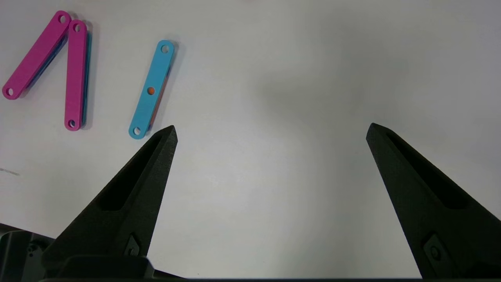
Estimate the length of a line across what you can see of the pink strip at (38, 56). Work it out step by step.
Real span ≈ 2.2 cm
Opposite edges: (29, 50), (45, 61)
Span in pixels = √((45 − 29)² + (61 − 50)²) = 19 px
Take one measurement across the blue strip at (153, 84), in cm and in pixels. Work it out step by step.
Real span ≈ 11.9 cm
Opposite edges: (135, 139), (168, 40)
Span in pixels = √((168 − 135)² + (139 − 40)²) = 104 px
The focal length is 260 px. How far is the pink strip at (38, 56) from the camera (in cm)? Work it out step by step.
Distance from the camera = focal length × real span / span in pixels = 260 × 2.2 / 19 = 30.1 cm
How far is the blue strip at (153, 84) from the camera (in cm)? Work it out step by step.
Distance from the camera = focal length × real span / span in pixels = 260 × 11.9 / 104 = 29.8 cm
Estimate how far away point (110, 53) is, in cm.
30.5
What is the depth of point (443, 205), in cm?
7.8
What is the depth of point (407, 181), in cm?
9.4
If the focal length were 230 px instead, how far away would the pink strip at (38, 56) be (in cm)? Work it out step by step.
Distance from the camera = focal length × real span / span in pixels = 230 × 2.2 / 19 = 26.6 cm
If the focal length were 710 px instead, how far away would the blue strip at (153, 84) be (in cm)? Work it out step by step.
Distance from the camera = focal length × real span / span in pixels = 710 × 11.9 / 104 = 81.2 cm
